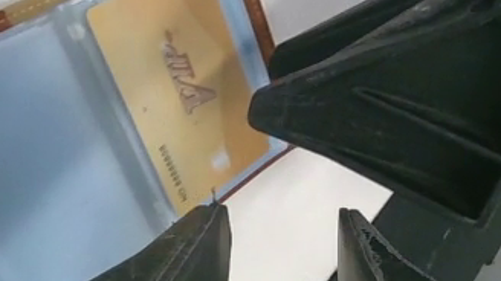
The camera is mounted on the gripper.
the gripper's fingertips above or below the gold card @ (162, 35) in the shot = below
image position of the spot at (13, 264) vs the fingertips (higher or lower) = lower
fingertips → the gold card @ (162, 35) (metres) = 0.10
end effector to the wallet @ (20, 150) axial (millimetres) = 36
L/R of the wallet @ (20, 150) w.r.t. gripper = left
